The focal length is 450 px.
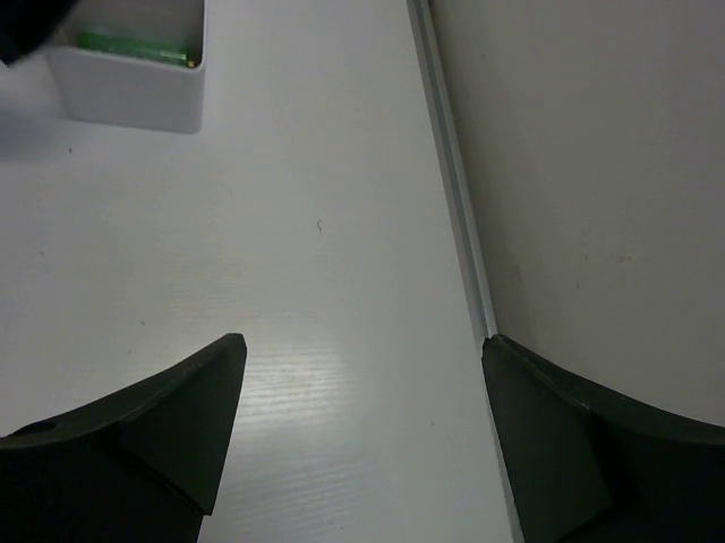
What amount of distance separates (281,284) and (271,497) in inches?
5.72

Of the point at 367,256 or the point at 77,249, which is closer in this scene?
the point at 77,249

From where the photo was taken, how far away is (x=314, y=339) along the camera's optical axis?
0.330m

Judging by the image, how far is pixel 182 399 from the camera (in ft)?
0.323

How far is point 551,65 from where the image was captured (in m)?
0.369

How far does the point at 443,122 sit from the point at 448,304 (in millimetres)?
198

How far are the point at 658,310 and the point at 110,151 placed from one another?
0.396m

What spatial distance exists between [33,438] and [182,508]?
0.044 metres

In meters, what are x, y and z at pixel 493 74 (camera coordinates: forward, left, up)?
(0.438, -0.122, 0.201)

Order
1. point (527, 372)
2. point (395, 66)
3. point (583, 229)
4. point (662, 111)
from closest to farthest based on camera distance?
point (527, 372)
point (662, 111)
point (583, 229)
point (395, 66)

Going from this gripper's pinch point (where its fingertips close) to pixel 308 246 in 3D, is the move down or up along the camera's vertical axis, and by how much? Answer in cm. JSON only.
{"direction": "up", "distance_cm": 4.6}

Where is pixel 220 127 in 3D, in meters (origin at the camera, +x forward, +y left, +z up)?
(0.356, 0.121, 0.120)

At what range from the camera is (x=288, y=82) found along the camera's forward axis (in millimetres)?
394

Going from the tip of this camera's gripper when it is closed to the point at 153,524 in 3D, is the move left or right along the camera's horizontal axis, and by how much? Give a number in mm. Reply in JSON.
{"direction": "left", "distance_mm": 39}

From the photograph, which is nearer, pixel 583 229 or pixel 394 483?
pixel 394 483

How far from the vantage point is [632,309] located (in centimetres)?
30.9

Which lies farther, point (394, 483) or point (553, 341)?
point (553, 341)

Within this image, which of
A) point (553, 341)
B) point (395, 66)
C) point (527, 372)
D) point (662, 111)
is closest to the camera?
point (527, 372)

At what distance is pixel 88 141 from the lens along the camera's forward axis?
0.316 m

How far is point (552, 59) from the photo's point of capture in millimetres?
368

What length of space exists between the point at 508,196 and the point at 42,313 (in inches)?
15.00

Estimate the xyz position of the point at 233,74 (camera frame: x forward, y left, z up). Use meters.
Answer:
(0.376, 0.116, 0.173)

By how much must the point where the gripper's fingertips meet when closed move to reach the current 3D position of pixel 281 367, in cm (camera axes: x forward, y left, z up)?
(16.7, 6.0, -4.2)

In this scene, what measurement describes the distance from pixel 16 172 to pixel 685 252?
0.436 meters

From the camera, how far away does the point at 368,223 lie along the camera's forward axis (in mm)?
378

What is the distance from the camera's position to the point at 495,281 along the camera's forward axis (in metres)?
0.436

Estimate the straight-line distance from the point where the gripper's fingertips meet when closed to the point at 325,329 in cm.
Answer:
19.0
